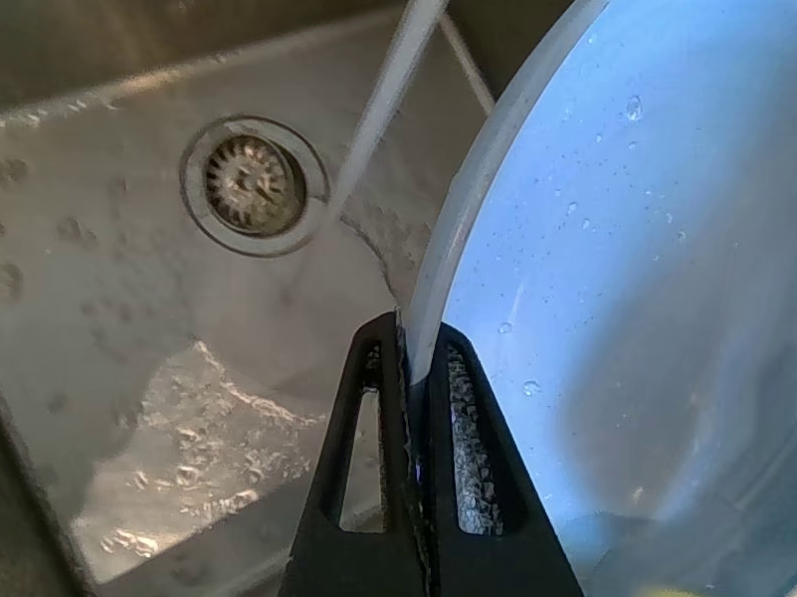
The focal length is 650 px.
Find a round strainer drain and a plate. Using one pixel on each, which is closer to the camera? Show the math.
Round strainer drain: pixel (254, 186), depth ≈ 51.7 cm
Plate: pixel (697, 299), depth ≈ 18.1 cm
Compare the depths: 18.1 < 51.7
Closer: plate
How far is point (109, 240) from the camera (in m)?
0.473
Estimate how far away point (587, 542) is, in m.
0.189
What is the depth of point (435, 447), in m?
0.100
